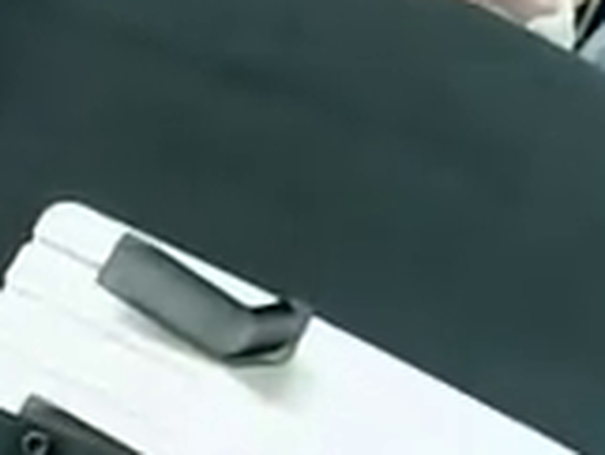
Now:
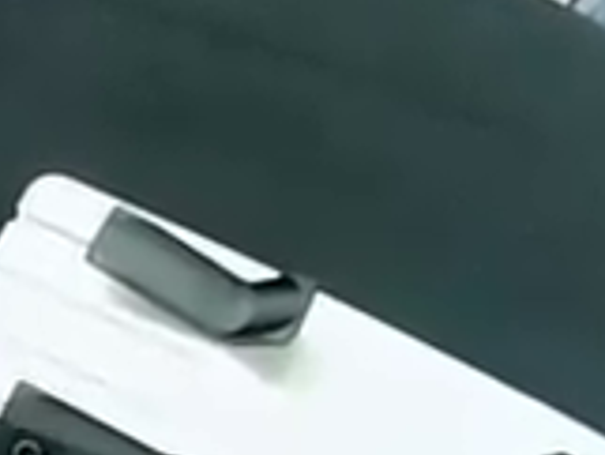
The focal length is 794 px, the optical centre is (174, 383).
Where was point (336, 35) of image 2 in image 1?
[340, 74]
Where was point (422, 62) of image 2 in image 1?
[422, 101]
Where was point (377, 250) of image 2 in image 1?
[376, 277]
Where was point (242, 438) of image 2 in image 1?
[238, 451]
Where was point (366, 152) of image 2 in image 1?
[365, 186]
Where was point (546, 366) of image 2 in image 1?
[534, 392]
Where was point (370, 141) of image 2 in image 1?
[369, 175]
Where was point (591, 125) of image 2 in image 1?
[583, 163]
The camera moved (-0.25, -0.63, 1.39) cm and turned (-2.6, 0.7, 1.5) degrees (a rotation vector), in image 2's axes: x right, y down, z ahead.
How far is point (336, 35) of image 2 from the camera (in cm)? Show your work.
Match in image 1: (340, 74)
Lens distortion: too large to triangulate
Estimated depth ≈ 28.4 cm
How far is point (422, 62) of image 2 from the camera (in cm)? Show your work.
Match in image 1: (422, 101)
Lens distortion: too large to triangulate
Estimated depth ≈ 28.0 cm
